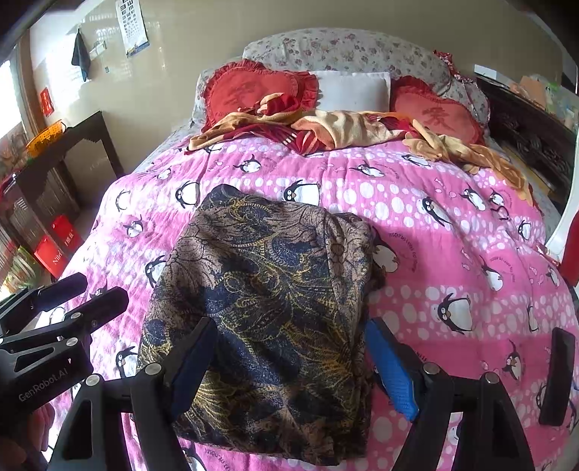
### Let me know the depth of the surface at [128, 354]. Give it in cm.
19.8 cm

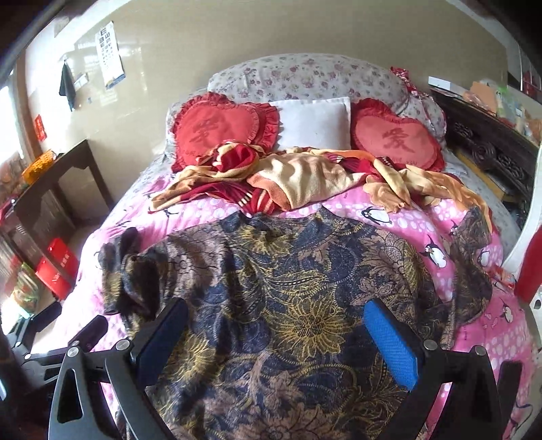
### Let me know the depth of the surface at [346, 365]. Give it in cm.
19.8 cm

